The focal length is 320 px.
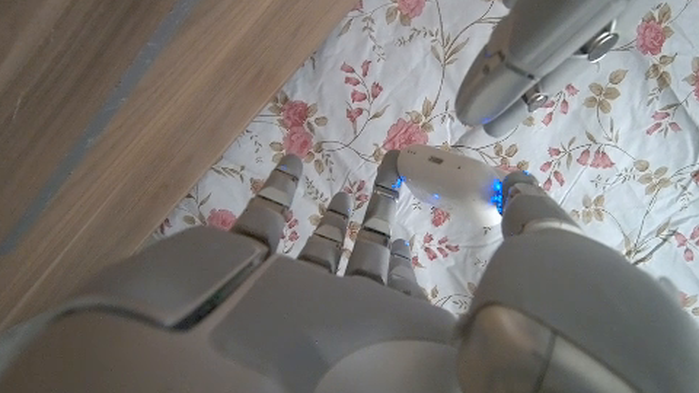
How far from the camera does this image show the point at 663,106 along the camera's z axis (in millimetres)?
439

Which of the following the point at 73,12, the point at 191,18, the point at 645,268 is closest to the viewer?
the point at 73,12

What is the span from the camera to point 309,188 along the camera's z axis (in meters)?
0.619

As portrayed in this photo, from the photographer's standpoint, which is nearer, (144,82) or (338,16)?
(144,82)

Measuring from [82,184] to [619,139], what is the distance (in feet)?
2.403

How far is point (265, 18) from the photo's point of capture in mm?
389

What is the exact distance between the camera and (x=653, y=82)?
435 mm

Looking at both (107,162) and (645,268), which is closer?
(107,162)

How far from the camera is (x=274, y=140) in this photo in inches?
24.11

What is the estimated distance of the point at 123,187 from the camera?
464mm

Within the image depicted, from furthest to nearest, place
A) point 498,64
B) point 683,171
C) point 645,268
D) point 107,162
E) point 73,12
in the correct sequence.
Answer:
point 645,268, point 683,171, point 107,162, point 73,12, point 498,64

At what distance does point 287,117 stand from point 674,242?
699 millimetres

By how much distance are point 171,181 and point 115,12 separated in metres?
0.315

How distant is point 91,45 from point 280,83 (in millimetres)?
284

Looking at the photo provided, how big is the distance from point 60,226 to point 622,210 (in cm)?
80.2

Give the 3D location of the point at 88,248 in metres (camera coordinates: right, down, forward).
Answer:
(-0.375, 0.071, 0.530)

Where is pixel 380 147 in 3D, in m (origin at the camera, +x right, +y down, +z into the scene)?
(0.058, -0.079, 0.566)

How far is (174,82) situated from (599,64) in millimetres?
578

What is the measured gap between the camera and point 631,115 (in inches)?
17.98

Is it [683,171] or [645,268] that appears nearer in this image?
[683,171]

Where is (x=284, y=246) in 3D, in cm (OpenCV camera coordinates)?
(-12.2, 9.1, 65.4)

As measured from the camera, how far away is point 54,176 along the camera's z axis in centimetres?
36.2

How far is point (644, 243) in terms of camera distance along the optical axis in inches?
19.25
